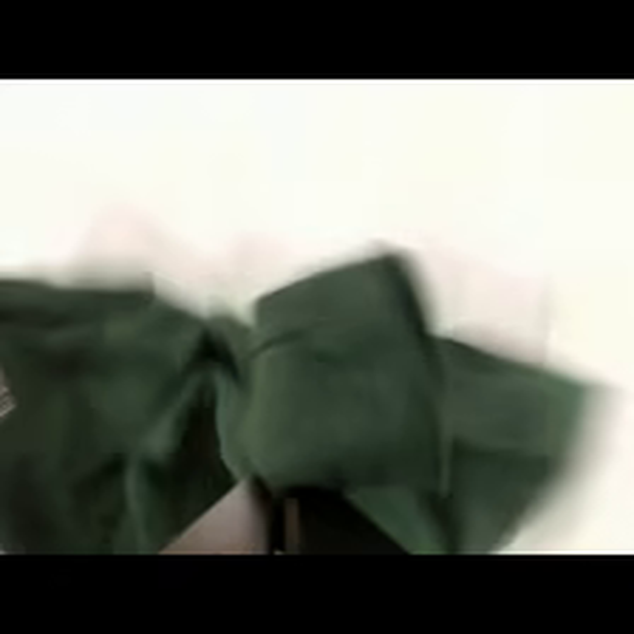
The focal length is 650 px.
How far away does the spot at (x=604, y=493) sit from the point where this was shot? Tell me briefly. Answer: Roughly 31.4 centimeters from the viewpoint.
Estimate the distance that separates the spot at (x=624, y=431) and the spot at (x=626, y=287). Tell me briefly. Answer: About 6.9 centimeters.
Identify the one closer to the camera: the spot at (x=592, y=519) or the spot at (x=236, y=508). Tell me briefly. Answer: Closer: the spot at (x=236, y=508)
